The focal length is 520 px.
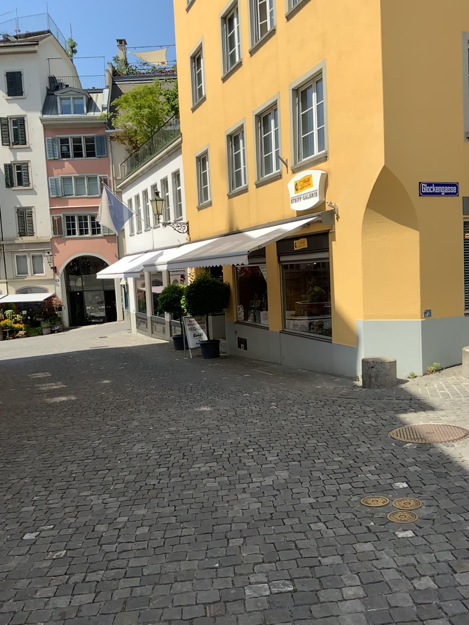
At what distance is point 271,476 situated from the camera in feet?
13.6

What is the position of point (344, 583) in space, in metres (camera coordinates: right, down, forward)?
(0.53, 1.33, 2.54)

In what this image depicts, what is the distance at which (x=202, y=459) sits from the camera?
4.72 m

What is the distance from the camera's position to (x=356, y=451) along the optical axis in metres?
4.56

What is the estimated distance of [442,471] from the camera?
13.1ft

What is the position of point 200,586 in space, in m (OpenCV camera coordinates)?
(-0.18, 1.40, 2.65)

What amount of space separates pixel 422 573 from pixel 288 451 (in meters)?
2.19

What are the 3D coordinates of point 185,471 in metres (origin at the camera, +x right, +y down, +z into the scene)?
(-0.43, 1.37, 4.45)

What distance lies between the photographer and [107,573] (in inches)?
113

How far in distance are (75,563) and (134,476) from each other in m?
1.45

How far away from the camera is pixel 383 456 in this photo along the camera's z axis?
4.39 meters

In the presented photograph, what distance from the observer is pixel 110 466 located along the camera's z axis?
476 centimetres

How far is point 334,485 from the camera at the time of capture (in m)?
3.82

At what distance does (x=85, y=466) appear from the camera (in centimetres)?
481
